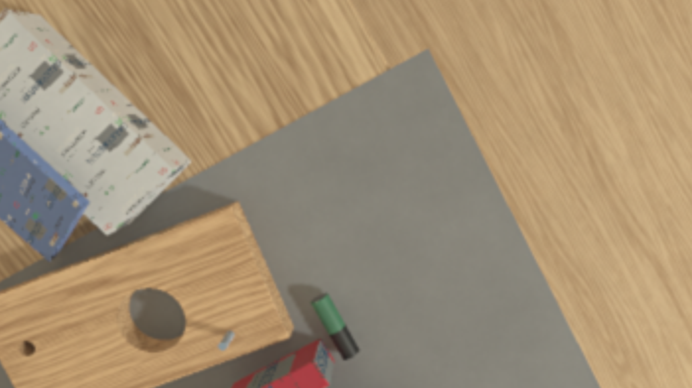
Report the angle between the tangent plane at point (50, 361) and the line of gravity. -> approximately 90°
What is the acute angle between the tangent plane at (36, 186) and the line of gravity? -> approximately 56°
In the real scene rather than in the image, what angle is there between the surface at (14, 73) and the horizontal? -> approximately 0°
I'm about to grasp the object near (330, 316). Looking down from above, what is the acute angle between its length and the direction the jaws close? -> approximately 61°
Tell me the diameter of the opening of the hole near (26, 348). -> approximately 12 millimetres
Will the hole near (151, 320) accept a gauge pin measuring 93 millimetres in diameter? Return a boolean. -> false
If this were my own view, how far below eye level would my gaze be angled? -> approximately 79°
